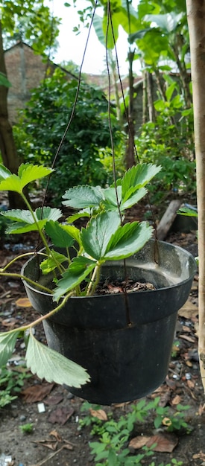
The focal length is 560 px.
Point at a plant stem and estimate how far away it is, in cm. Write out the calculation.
Pixel: (37, 225)
Opposite edges: (22, 193), (50, 254)
Span in the image = √((50 - 22)² + (254 - 193)²) = 67 px
Actual span ≈ 8.9 cm
Depth = focal length × actual span / span in the image = 560 × 8.9 / 67 = 74.4 cm
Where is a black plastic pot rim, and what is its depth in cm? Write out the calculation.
Pixel: (108, 295)
Opposite edges: (23, 281), (193, 277)
Span in the image = √((193 - 23)² + (281 - 277)²) = 170 px
Actual span ≈ 21.1 cm
Depth = focal length × actual span / span in the image = 560 × 21.1 / 170 = 69.5 cm
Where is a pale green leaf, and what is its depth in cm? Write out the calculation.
Pixel: (54, 365)
Opposite edges: (27, 350), (86, 382)
Span in the image = √((86 - 27)² + (382 - 350)²) = 67 px
Actual span ≈ 7.4 cm
Depth = focal length × actual span / span in the image = 560 × 7.4 / 67 = 61.9 cm
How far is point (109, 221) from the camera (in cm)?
67.1
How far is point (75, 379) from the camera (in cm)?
59.7
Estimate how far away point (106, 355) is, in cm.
73.2
